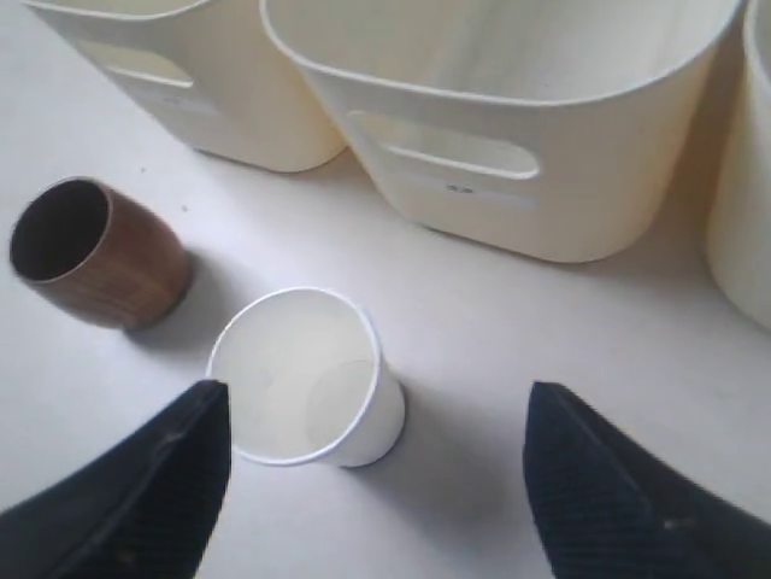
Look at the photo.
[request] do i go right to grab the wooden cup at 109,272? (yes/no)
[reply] No
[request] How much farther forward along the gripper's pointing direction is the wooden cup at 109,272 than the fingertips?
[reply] 7.3 in
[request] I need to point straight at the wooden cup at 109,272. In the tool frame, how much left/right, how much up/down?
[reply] 5.4 in to the left / 1.5 in down
